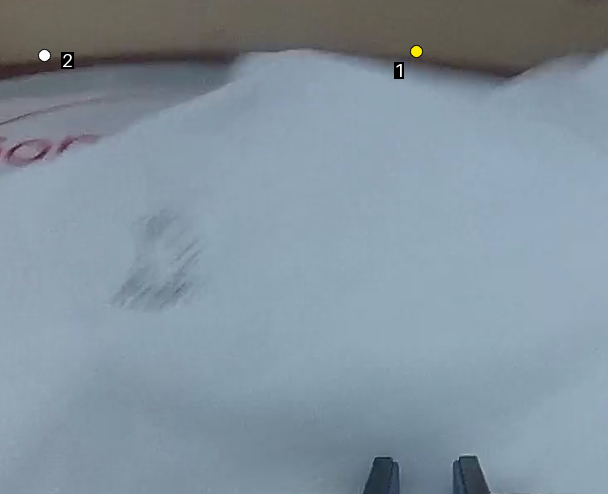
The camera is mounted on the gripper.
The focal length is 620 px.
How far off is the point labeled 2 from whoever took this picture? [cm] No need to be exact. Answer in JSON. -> {"value_cm": 36}
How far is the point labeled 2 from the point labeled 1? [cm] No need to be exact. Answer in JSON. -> {"value_cm": 24}
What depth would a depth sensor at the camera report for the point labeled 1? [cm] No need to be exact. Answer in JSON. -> {"value_cm": 38}
